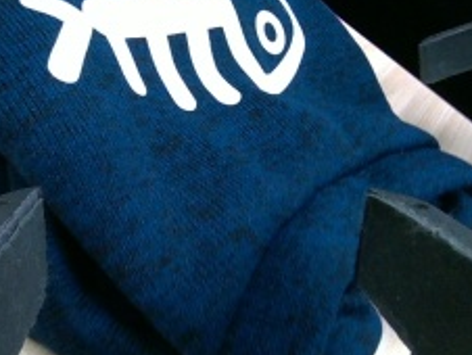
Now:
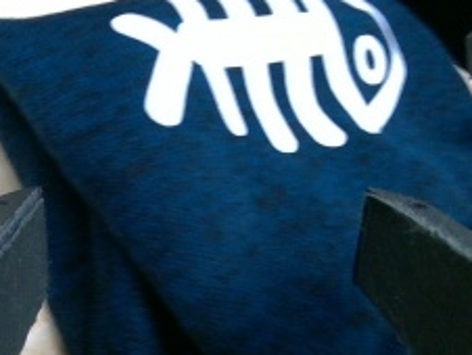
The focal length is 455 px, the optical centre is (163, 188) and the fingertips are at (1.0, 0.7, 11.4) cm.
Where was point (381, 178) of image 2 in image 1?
[272, 129]
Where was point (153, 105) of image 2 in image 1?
[55, 66]
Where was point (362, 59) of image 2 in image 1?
[262, 32]
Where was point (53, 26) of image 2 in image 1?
out of view
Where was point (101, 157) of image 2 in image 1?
[6, 109]
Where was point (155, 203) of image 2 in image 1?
[55, 145]
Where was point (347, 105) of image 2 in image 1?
[249, 71]
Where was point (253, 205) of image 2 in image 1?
[150, 150]
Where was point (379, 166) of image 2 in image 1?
[271, 118]
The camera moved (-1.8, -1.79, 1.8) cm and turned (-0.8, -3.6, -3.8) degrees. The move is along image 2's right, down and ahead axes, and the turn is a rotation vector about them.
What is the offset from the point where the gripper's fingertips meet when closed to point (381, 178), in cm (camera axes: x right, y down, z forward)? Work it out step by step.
In image 1: (272, 129)
Lens distortion: small
With the camera's turn undone = (272, 129) rotated by (0.8, 3.6, 3.8) degrees = (307, 130)
Parallax in x = 307 - 381 = -74 px
Pixels from centre = 307 - 163 = 144 px
Depth = (focal length * move right - pixels from centre * move ahead) / parallax = (455 * (-1.8) - 144 * 1.8) / (-74) = (-819 - 259.2) / (-74) = -1078.2 / (-74) = 14.6 cm
Right of the camera = (x - centre x) * depth / focal length = (381 - 163) * 14.6 / 455 = 7.0 cm
Down from the camera = (y - centre y) * depth / focal length = (178 - 188) * 14.6 / 455 = -0.3 cm
From the fingertips = (right, down, depth) - fingertips = (7.0, -0.3, 14.6) - (1.0, 0.7, 11.4) = (6.0, -1.0, 3.2) cm
Between the fingers? no
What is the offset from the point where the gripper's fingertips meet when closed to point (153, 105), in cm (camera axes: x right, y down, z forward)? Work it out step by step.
In image 1: (55, 66)
Lens distortion: small
With the camera's turn undone = (55, 66) rotated by (0.8, 3.6, 3.8) degrees = (93, 55)
Parallax in x = 93 - 153 = -60 px
Pixels from centre = 93 - 163 = -70 px
Depth = (focal length * move right - pixels from centre * move ahead) / parallax = (455 * (-1.8) - (-70) * 1.8) / (-60) = (-819 - (-126)) / (-60) = -693 / (-60) = 11.6 cm
Right of the camera = (x - centre x) * depth / focal length = (153 - 163) * 11.6 / 455 = -0.3 cm
Down from the camera = (y - centre y) * depth / focal length = (105 - 188) * 11.6 / 455 = -2.1 cm
From the fingertips = (right, down, depth) - fingertips = (-0.3, -2.1, 11.6) - (1.0, 0.7, 11.4) = (-1.3, -2.8, 0.2) cm
Between the fingers? no
